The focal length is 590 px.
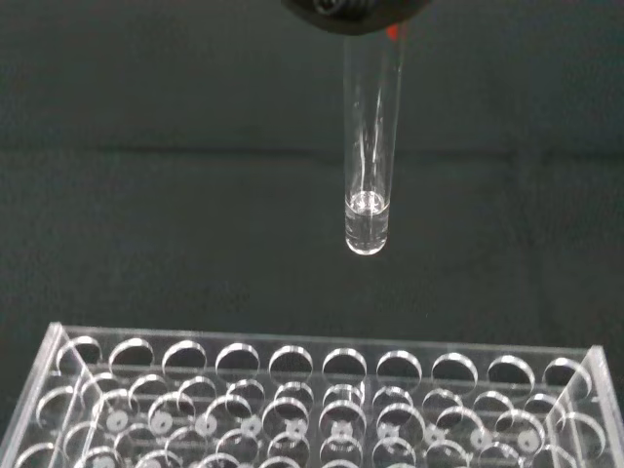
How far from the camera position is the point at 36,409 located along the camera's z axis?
0.26 m

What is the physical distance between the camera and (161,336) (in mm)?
272

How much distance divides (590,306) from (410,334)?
4.38 inches

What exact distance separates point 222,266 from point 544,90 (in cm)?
31.0

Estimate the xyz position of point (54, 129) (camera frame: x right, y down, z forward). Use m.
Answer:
(-0.206, -0.084, 0.475)

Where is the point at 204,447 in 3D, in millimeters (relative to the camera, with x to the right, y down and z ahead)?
(-53, 102, 287)

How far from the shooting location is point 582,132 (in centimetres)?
46.5

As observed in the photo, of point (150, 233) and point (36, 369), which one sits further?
point (150, 233)

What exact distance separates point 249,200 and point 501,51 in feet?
0.92

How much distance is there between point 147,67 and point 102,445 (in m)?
0.35

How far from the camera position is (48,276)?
382mm

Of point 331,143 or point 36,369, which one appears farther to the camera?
point 331,143

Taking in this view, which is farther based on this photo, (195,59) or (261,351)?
(195,59)

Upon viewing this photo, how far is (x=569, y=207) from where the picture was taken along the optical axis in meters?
0.41

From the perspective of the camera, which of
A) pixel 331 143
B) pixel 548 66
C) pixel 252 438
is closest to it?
pixel 252 438

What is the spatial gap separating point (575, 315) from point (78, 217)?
0.33m

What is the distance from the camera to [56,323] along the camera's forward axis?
0.36m

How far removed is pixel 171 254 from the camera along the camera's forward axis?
1.285 feet

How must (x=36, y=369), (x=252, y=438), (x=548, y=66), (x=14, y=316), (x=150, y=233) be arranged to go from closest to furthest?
(x=36, y=369) < (x=252, y=438) < (x=14, y=316) < (x=150, y=233) < (x=548, y=66)

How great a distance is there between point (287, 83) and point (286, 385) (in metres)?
0.30

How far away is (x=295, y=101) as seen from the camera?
1.621 feet

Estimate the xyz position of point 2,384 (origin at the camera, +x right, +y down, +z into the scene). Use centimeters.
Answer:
(-17.4, 8.4, 33.5)

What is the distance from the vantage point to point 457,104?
48.9 cm
